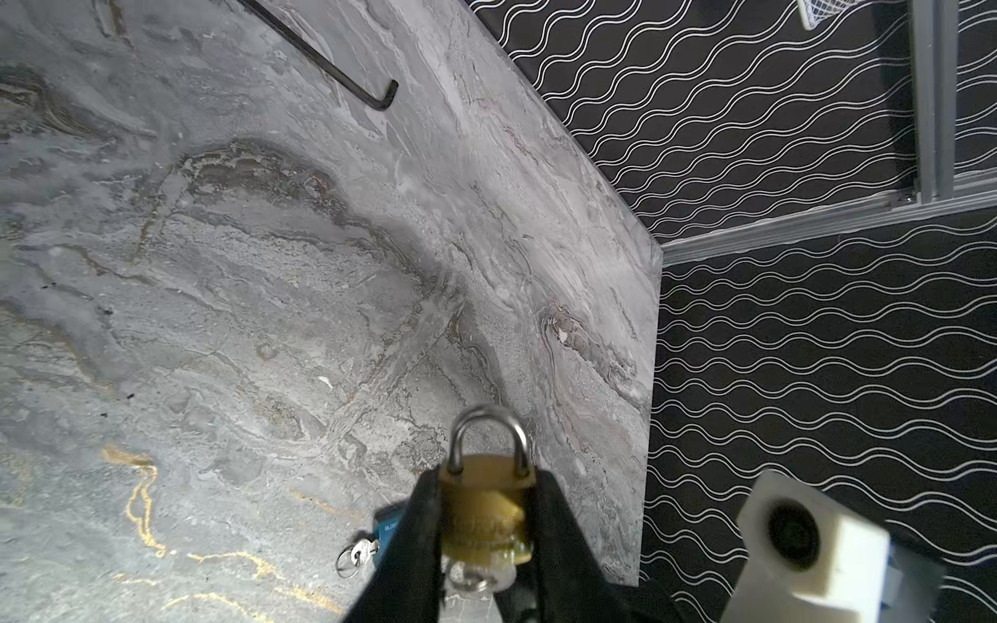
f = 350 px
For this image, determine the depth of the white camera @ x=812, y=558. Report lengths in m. 0.121 metres
